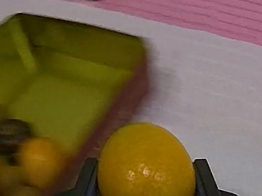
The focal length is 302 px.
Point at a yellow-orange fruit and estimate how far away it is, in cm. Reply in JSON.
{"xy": [146, 182], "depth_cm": 9.5}
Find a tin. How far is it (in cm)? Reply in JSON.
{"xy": [31, 72], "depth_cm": 30.9}
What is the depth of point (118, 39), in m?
0.268
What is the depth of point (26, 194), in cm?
19.2
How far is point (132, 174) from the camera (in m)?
0.096
